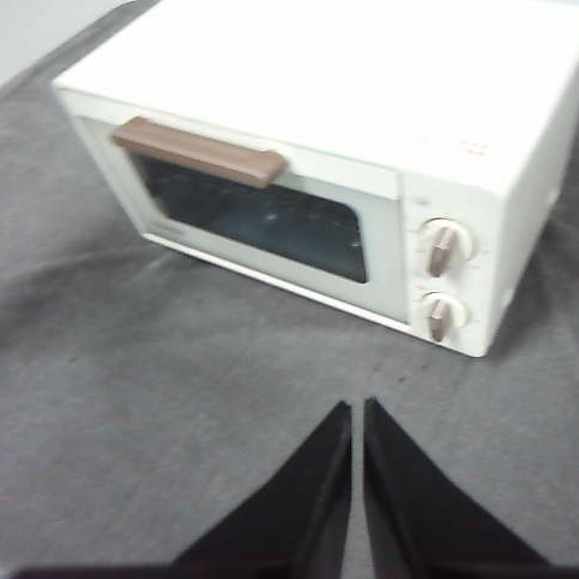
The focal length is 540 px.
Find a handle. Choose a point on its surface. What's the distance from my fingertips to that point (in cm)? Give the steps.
Where the fingertips would meet: at (359, 418), depth ≈ 12.3 cm
Handle: at (252, 168), depth ≈ 34.5 cm
Forward = object depth - fingertip depth = 34.5 - 12.3 = 22.2 cm
Right of the fingertips ≈ -6.6 cm
Down from the fingertips ≈ -10.6 cm
Total distance = √(forward² + right² + down²) = √(22.2² + (-6.6)² + (-10.6)²) = 25.5 cm
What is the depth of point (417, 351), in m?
0.469
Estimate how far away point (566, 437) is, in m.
0.409
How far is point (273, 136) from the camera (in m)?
0.343
